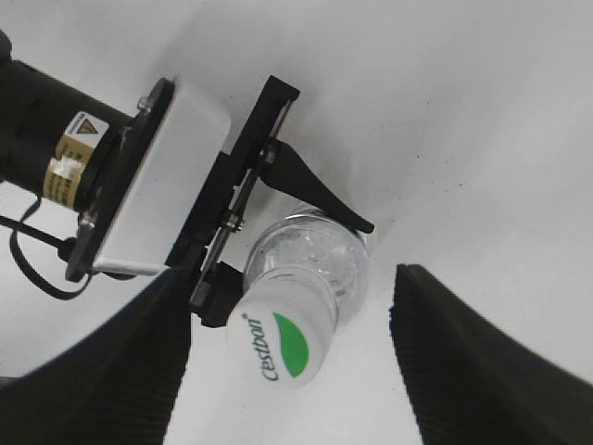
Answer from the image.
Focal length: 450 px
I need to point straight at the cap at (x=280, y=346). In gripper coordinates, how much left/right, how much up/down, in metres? 0.004 left, 0.022 down
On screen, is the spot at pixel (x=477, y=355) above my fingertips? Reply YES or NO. NO
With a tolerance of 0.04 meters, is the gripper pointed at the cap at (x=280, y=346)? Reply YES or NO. YES
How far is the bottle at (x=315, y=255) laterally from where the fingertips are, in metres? 0.010 right
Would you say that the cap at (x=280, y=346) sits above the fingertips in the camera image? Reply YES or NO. NO
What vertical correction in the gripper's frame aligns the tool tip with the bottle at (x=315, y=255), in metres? 0.027 down
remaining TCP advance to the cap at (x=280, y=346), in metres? 0.007
